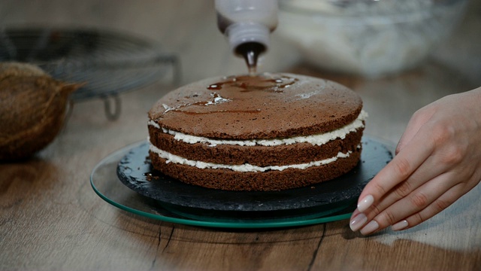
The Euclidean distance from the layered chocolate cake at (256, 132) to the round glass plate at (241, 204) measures 0.071 metres.
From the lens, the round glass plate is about 0.920 metres away.
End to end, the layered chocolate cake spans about 0.211 metres.
